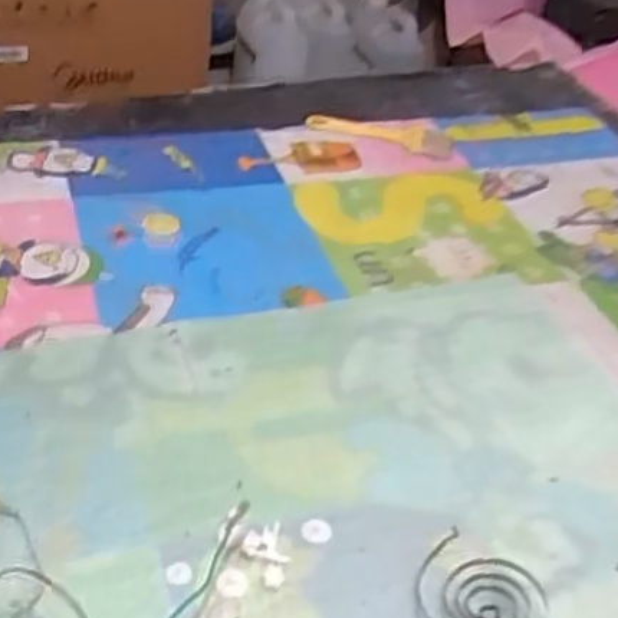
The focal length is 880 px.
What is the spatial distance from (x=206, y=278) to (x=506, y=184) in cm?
37.8

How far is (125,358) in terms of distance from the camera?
707 millimetres

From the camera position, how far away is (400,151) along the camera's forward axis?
102.0 centimetres

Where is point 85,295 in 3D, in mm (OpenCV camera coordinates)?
(-195, -12, 760)

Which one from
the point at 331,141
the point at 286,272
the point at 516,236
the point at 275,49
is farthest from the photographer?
the point at 275,49

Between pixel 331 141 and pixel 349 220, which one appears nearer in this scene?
pixel 349 220

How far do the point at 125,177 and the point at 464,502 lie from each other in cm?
48.6

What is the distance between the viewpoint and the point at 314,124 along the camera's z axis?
3.366ft

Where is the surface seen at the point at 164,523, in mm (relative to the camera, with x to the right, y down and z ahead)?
(-98, 145, 598)

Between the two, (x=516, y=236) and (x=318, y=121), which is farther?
(x=318, y=121)

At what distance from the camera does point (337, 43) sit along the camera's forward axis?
5.091ft

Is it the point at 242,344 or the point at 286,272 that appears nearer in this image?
the point at 242,344

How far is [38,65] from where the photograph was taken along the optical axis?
123.0cm

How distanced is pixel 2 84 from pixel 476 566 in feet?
3.169

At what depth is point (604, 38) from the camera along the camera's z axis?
1467 millimetres

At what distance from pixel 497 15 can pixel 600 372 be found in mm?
909

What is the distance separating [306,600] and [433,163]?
0.580 m

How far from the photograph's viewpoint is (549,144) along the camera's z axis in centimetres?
108.6

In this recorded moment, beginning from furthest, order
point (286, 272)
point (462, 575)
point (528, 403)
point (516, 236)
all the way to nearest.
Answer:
1. point (516, 236)
2. point (286, 272)
3. point (528, 403)
4. point (462, 575)

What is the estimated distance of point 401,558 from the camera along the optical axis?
598 mm

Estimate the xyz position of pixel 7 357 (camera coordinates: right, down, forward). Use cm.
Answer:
(-23.9, 3.8, 68.8)

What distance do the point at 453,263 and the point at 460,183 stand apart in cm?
14.8

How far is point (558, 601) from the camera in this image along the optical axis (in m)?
0.586
